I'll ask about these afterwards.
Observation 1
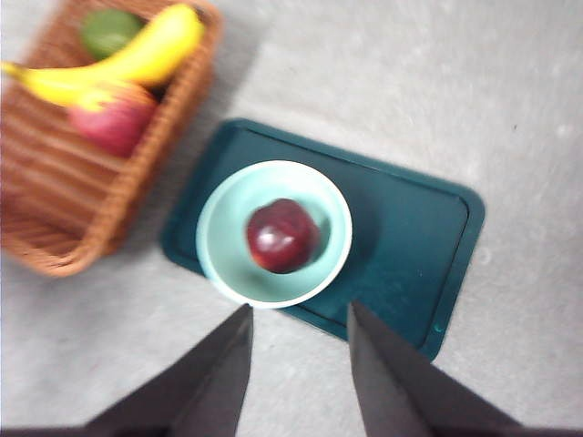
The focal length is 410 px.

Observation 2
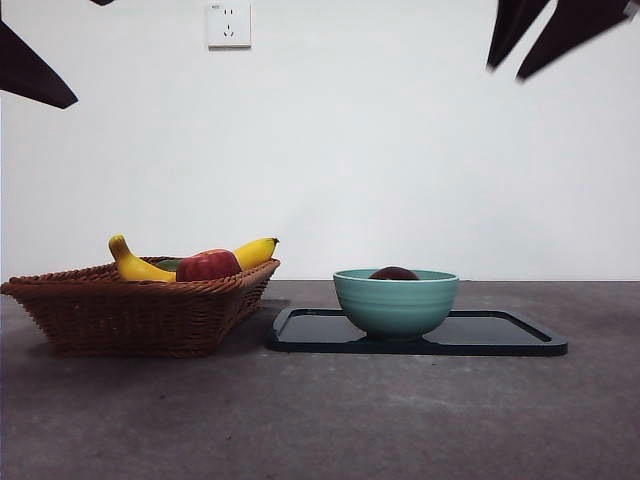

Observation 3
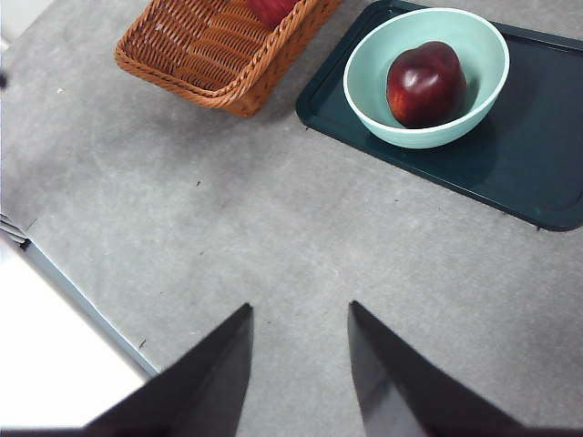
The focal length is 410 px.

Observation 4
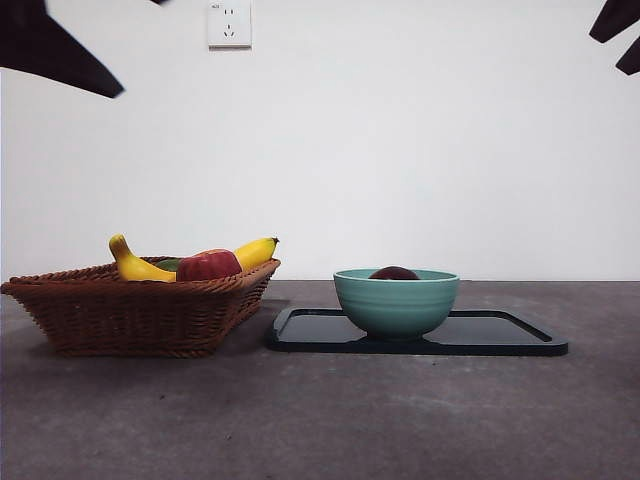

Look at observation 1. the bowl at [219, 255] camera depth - 0.334 m.
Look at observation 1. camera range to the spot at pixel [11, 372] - 0.378 m.
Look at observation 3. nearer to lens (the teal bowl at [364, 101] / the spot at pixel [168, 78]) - The teal bowl at [364, 101].
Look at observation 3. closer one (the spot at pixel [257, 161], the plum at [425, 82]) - The plum at [425, 82].
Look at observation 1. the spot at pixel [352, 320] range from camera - 0.110 m.
